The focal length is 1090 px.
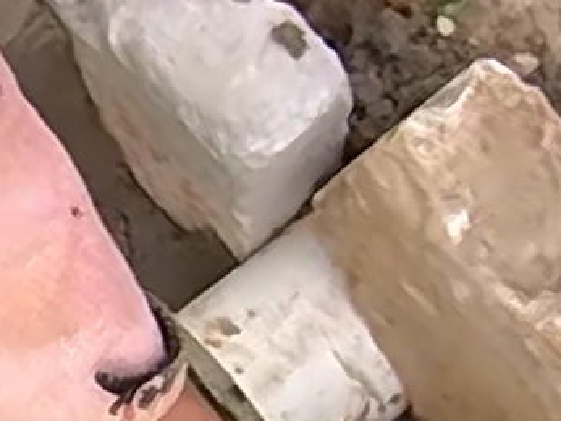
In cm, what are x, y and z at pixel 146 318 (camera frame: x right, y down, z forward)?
(-3.7, 3.0, 29.8)

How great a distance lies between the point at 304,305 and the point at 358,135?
9.1 centimetres

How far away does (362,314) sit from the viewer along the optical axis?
52.8 cm

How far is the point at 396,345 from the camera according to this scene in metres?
0.519

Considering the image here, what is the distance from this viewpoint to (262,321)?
1.764 feet

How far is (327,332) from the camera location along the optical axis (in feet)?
1.758

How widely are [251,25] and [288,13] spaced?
0.059ft

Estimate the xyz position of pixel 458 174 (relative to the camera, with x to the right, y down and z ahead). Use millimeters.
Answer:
(70, -14, 438)

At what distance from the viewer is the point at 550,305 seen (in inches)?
16.39

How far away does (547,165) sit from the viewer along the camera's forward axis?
451mm

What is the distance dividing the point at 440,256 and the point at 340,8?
0.242 meters

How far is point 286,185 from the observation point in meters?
0.549

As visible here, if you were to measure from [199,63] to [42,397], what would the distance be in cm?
25.6

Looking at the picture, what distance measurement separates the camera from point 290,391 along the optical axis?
1.722 ft

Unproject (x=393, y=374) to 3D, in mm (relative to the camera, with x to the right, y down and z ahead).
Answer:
(56, 82, 544)

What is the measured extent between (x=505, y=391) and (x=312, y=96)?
15.5cm

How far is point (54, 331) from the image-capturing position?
271 mm

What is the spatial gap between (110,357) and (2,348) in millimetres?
31
